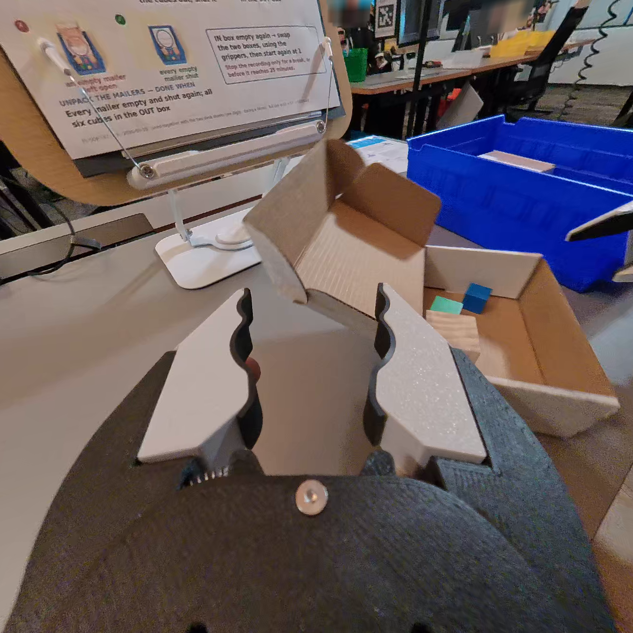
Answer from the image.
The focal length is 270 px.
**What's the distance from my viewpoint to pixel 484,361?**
The depth is 23.3 cm.

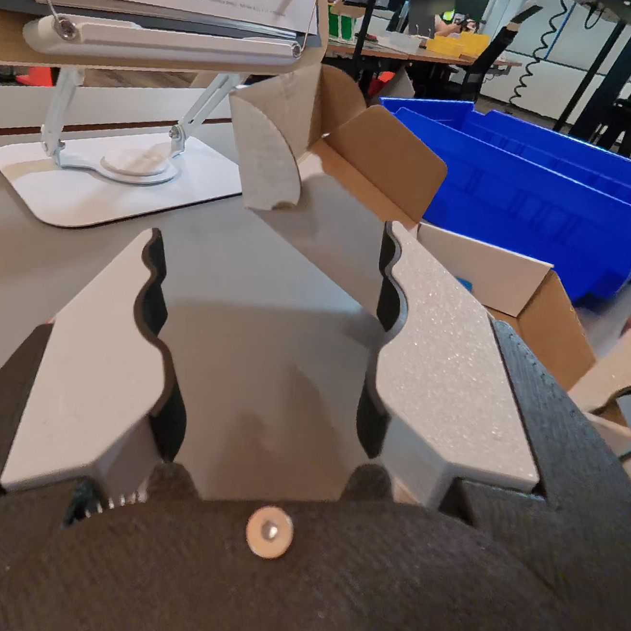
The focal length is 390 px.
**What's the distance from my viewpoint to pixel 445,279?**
The depth is 10.8 cm.

